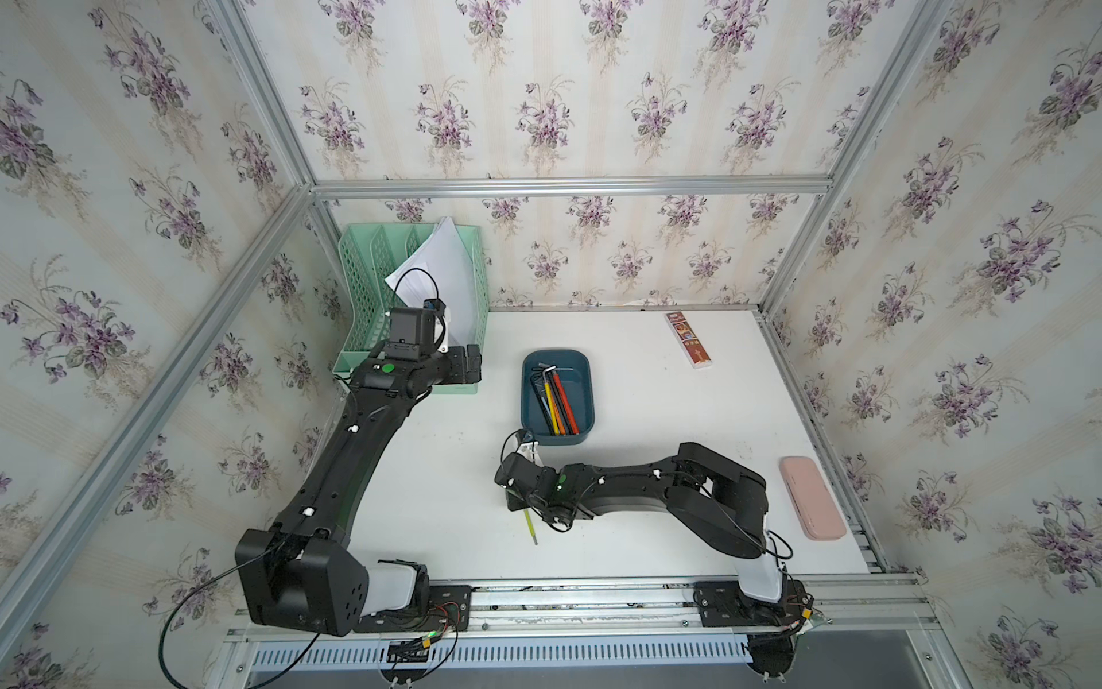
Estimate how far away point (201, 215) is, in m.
0.690
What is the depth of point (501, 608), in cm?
75.9
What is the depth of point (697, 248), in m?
1.138
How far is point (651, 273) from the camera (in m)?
1.198
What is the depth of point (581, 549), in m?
0.813
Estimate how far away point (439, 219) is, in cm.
101.9
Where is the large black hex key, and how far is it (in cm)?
(538, 382), 106.4 cm
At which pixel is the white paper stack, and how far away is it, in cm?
(441, 267), 94.9 cm
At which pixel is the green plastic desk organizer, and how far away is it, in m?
(370, 254), 0.999 m
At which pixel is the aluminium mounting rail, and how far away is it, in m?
(504, 607), 0.759 m
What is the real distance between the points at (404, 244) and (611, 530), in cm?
78.6
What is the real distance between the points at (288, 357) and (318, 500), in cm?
61.6
